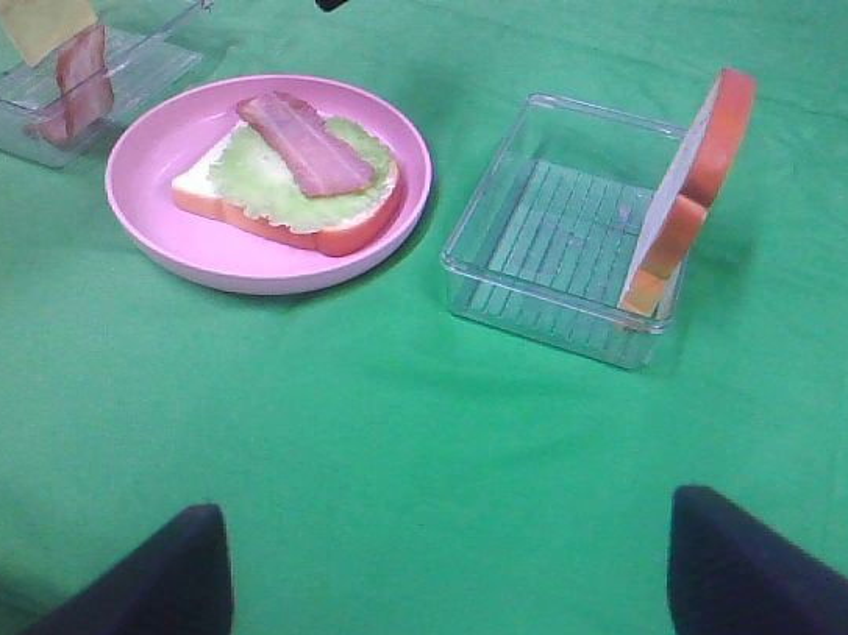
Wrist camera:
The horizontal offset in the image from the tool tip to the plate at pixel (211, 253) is 0.134 m to the left.
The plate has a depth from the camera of 0.489 m.
